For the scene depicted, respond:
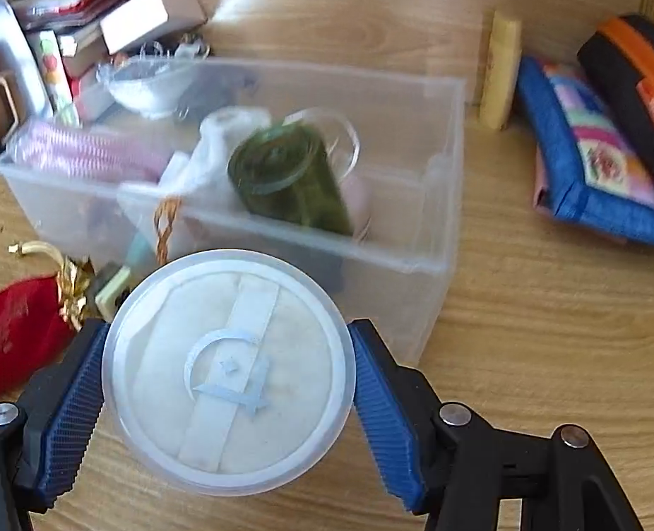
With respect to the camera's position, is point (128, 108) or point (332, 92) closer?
point (332, 92)

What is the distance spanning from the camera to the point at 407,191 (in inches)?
11.83

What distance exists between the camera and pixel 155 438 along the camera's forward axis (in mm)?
93

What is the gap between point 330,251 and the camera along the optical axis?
164 millimetres

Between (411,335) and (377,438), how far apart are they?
0.100 m

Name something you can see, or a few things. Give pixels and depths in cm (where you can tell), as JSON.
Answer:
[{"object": "blue pouch", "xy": [593, 168], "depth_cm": 23.1}, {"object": "clear plastic bin", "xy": [438, 203]}, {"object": "red pouch", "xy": [18, 337], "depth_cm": 18.6}, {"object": "green bottle", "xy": [289, 175], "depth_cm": 16.1}]

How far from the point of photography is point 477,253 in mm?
266

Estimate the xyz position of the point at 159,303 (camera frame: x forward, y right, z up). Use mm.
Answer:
(106, -43, -10)

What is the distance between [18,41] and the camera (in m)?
0.272

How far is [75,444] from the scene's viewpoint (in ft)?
0.249

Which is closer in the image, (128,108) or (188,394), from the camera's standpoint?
(188,394)

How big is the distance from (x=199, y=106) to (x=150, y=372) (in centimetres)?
28.3

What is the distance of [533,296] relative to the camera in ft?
0.799

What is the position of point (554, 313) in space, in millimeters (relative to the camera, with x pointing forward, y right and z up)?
(235, 137, -31)

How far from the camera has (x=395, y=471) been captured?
0.265 feet

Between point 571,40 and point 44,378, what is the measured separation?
1.471 feet

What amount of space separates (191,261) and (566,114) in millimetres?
277

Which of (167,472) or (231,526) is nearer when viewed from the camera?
(167,472)
